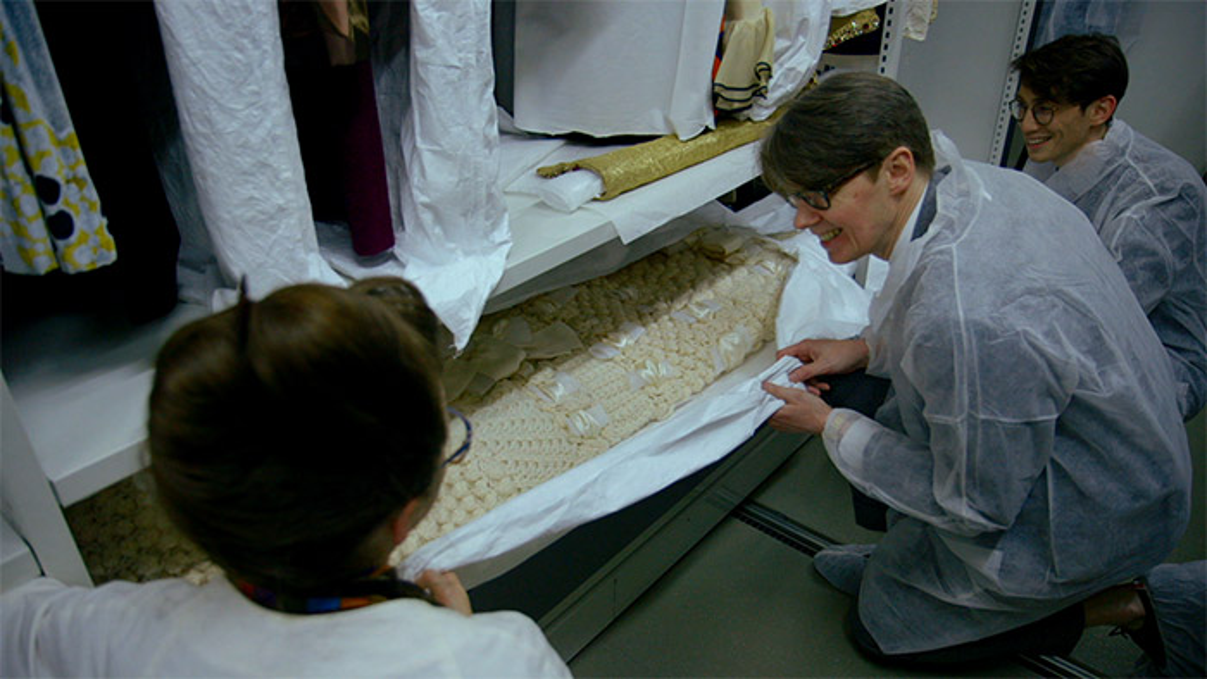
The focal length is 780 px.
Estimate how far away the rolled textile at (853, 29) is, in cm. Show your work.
Opposite edges: (827, 36), (879, 35)
Actual size: about 9.7 cm
Size in pixels = sqrt((879 - 827)^2 + (36 - 35)^2) = 52 px
Distance from the camera = focal length * actual size / size in pixels = 780 * 9.7 / 52 = 145.5 cm
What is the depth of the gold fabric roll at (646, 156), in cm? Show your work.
Opposite edges: (535, 171), (785, 109)
Actual size: about 41.0 cm
Size in pixels = sqrt((785 - 535)^2 + (171 - 109)^2) = 258 px
Distance from the camera = focal length * actual size / size in pixels = 780 * 41.0 / 258 = 124.0 cm
